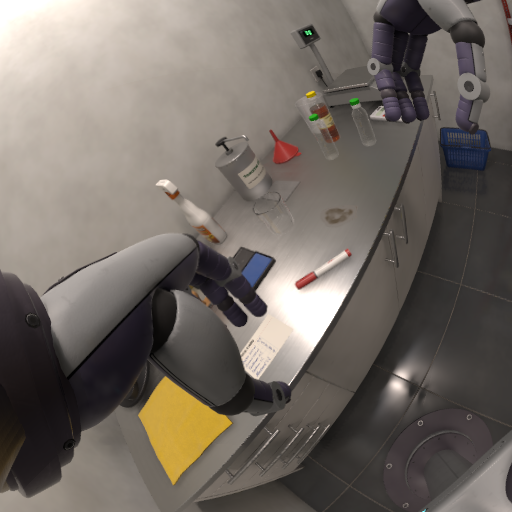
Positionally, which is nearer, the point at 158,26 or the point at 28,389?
the point at 28,389

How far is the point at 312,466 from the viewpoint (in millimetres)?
882

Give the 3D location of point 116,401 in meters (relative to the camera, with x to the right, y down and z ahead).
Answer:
(-0.039, 0.041, 0.051)

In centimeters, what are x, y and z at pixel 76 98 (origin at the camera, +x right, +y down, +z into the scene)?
(-54.8, -48.0, 47.6)

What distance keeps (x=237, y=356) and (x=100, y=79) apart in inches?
34.23

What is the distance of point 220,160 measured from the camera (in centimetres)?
75.2

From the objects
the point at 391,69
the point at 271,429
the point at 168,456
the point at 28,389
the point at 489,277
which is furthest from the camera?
the point at 489,277

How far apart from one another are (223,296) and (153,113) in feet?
2.476

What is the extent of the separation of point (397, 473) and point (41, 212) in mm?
1692

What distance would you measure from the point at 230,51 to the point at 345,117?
1.828ft

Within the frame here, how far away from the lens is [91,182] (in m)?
0.597

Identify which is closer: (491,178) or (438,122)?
(491,178)

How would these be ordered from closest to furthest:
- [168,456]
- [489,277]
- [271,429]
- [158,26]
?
[168,456]
[271,429]
[158,26]
[489,277]

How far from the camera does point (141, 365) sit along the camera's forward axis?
61 millimetres

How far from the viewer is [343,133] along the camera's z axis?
0.776 metres

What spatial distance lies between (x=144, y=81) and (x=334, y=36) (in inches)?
53.00

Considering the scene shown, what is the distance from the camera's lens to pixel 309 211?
2.074ft

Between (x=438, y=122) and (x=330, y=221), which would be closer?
(x=330, y=221)

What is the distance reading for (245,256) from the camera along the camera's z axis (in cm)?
66.4

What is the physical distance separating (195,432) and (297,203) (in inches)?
25.55

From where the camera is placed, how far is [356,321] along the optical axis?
62.1cm

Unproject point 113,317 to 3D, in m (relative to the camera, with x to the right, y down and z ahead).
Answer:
(-0.038, 0.016, 0.055)

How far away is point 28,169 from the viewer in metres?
0.448
